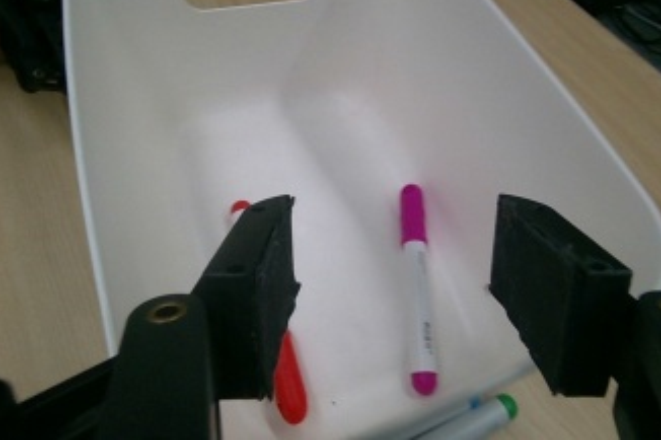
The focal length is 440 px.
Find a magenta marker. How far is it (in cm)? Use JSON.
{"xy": [424, 361], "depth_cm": 24.5}
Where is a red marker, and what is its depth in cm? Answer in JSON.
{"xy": [288, 392], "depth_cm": 23.4}
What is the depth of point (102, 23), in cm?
22.8
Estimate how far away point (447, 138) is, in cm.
27.6
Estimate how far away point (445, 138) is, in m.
0.277
